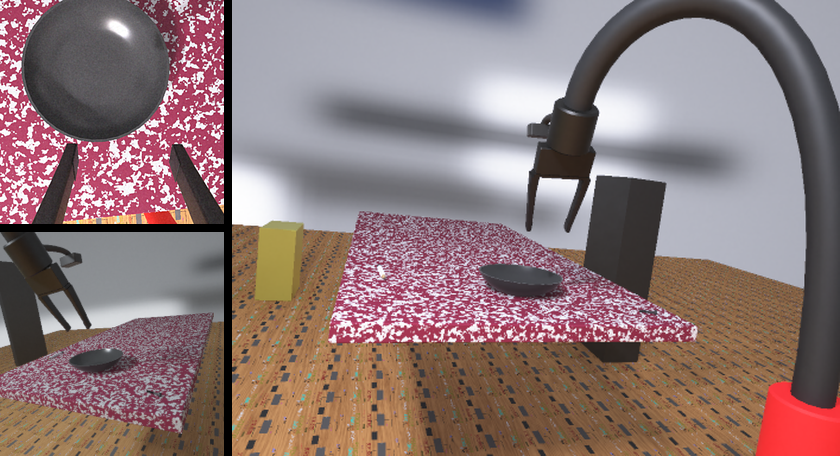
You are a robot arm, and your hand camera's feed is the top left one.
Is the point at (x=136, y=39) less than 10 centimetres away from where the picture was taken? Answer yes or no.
No
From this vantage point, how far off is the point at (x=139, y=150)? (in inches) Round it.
12 inches
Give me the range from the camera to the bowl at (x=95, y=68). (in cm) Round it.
29 centimetres
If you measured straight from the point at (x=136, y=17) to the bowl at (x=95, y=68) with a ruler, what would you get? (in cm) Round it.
8 centimetres
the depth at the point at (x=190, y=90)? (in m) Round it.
0.31 metres
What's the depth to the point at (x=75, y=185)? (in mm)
302 millimetres
